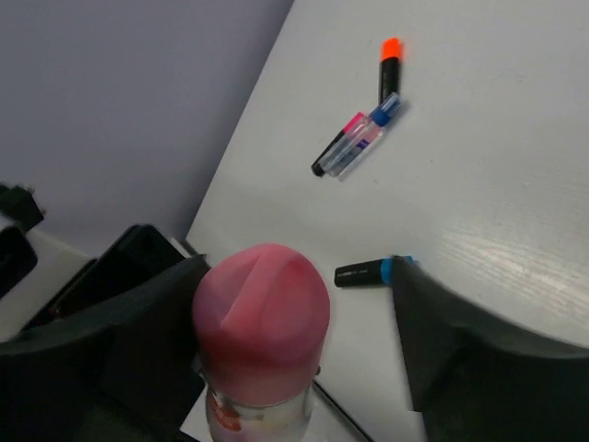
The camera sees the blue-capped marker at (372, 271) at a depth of 16.9in.
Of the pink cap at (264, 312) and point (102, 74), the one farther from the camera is point (102, 74).
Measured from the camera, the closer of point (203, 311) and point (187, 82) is point (203, 311).
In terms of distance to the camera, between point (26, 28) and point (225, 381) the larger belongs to point (26, 28).
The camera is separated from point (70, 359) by 2.6in.
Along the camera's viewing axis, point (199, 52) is 31.5in out.
